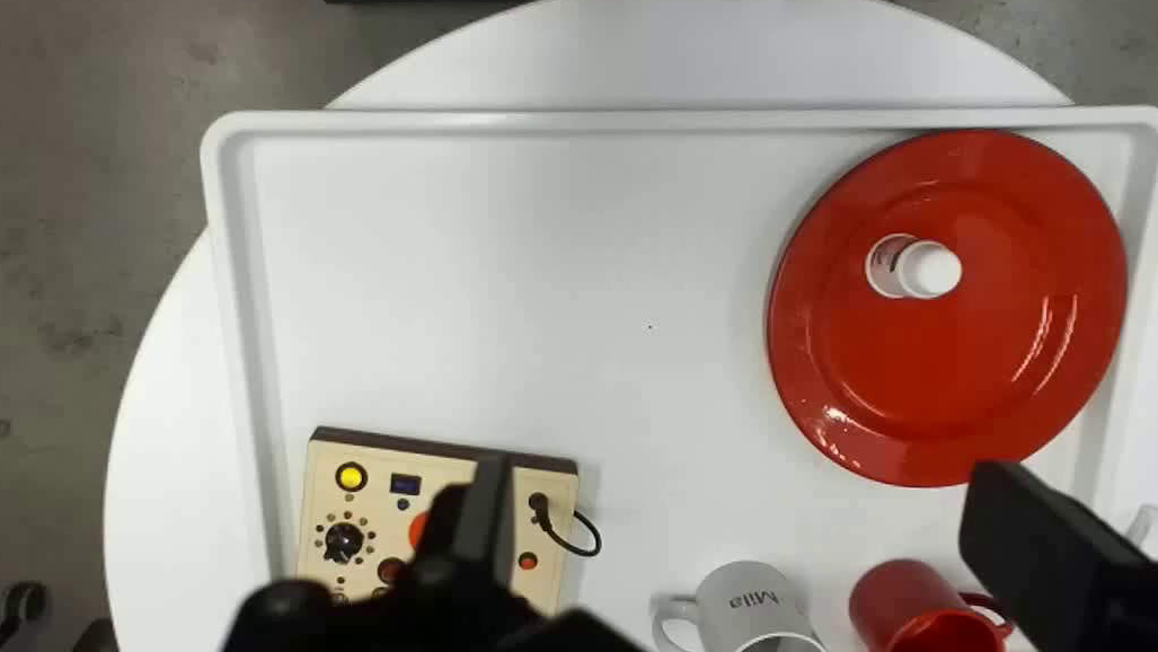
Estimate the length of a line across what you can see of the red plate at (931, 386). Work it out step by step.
True size ≈ 25.6 cm
Opposite edges: (773, 375), (1120, 238)
Apparent size = √((1120 - 773)² + (375 - 238)²) = 373 px
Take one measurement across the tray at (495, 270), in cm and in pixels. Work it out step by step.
True size ≈ 36.3 cm
Opposite edges: (689, 111), (692, 588)
Apparent size = √((692 - 689)² + (588 - 111)²) = 477 px
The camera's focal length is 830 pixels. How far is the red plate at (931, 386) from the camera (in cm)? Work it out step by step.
Depth = focal length · true size / apparent size = 830 · 25.6 / 373 = 57.0 cm
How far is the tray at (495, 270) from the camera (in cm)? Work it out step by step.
Depth = focal length · true size / apparent size = 830 · 36.3 / 477 = 63.2 cm
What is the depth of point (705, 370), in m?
0.616
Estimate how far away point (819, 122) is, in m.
0.555
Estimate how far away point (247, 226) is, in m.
0.568
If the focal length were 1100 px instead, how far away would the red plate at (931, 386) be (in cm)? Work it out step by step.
Depth = focal length · true size / apparent size = 1100 · 25.6 / 373 = 75.5 cm
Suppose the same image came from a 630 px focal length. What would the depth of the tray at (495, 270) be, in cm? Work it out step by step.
Depth = focal length · true size / apparent size = 630 · 36.3 / 477 = 47.9 cm
